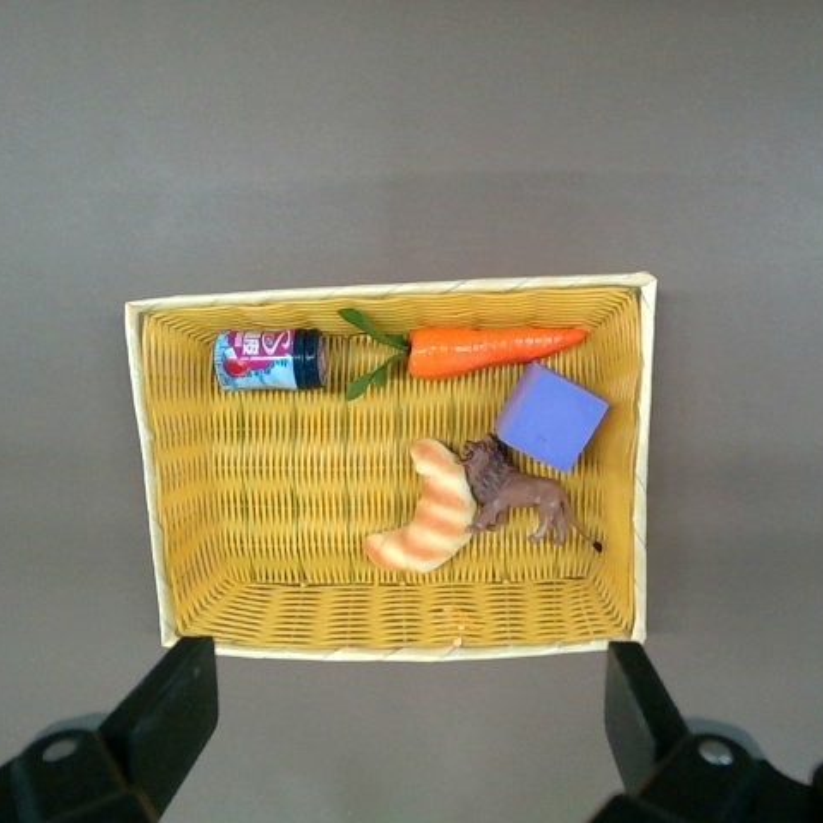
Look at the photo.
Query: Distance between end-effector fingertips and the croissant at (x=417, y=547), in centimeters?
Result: 38.0 cm, roughly.
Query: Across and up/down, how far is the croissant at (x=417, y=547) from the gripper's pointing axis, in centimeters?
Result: It's 2.2 cm to the left and 9.2 cm down in the gripper's frame.
